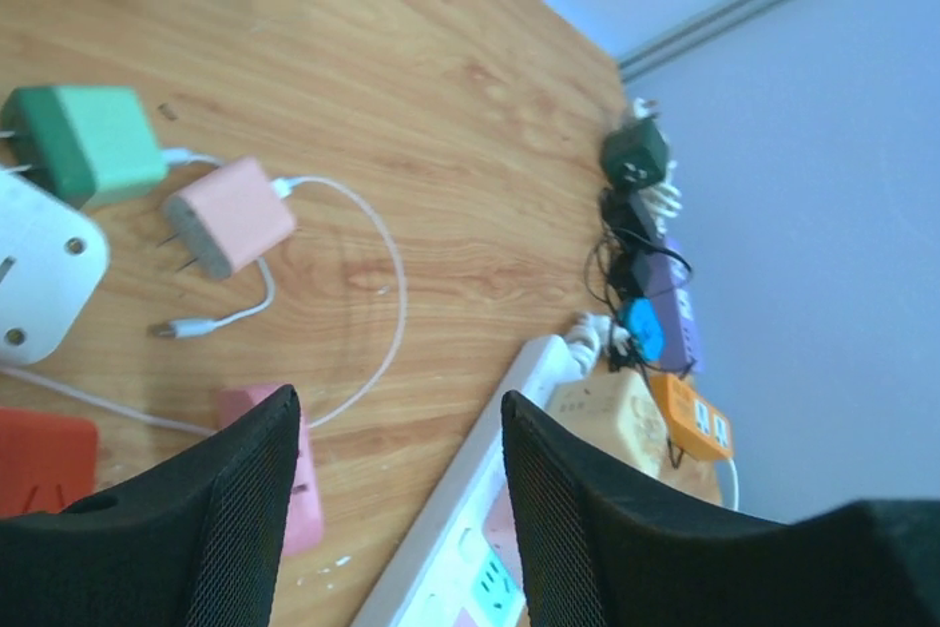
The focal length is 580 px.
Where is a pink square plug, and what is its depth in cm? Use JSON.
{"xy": [229, 217], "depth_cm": 24.8}
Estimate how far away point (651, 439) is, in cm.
36.1
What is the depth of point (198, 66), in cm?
28.7
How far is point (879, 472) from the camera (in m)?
0.62
